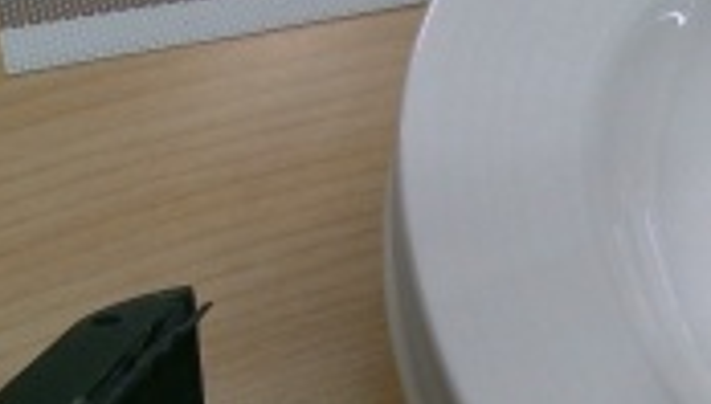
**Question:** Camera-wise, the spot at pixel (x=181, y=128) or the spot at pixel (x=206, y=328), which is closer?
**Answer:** spot at pixel (x=206, y=328)

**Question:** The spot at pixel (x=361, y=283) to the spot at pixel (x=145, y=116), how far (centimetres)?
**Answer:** 6.0

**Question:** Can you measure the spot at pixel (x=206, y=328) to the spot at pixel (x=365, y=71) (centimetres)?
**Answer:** 7.4

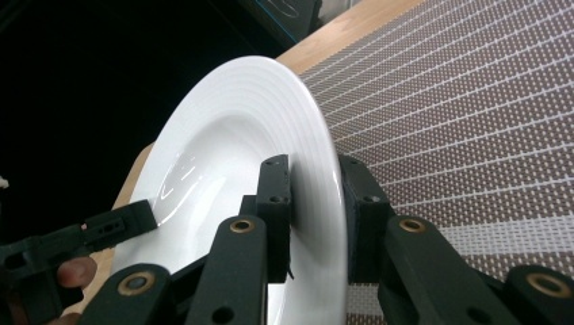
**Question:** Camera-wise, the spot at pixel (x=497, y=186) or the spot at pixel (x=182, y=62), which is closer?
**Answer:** spot at pixel (x=497, y=186)

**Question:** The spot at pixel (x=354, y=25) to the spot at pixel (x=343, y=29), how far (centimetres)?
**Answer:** 1.1

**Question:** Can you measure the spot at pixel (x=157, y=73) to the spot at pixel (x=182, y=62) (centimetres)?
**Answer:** 11.1

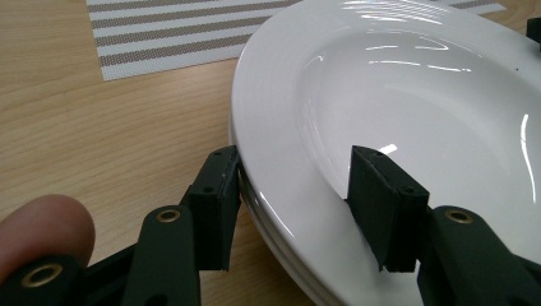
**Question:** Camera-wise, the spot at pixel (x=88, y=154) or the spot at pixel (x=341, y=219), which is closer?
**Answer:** spot at pixel (x=341, y=219)

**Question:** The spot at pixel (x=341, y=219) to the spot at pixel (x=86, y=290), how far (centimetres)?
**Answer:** 6.6

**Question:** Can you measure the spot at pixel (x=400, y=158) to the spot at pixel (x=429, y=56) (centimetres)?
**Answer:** 8.0

